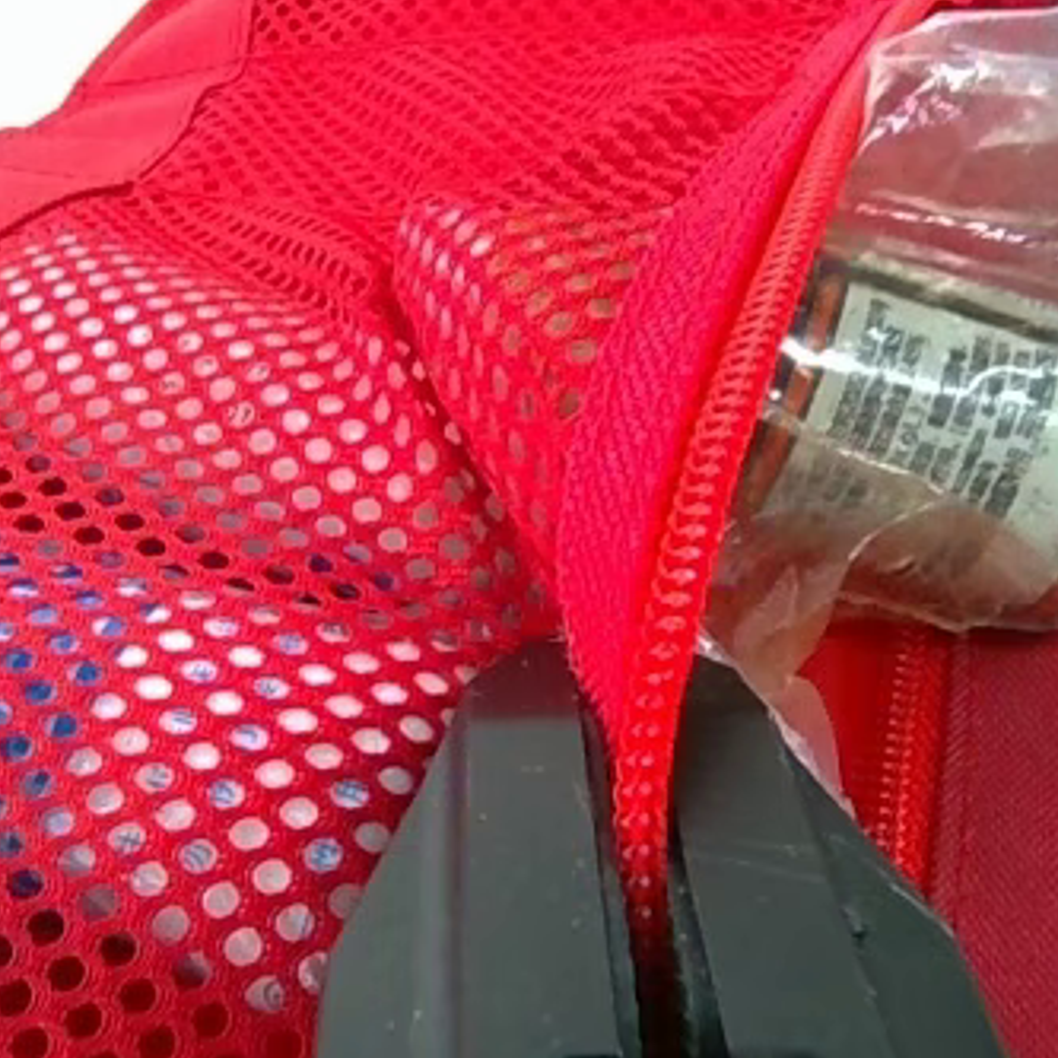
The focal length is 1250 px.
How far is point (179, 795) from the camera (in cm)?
9.3
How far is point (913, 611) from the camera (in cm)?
12.2
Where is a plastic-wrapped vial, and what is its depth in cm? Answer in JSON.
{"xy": [976, 411], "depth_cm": 11.0}
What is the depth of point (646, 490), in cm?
7.6
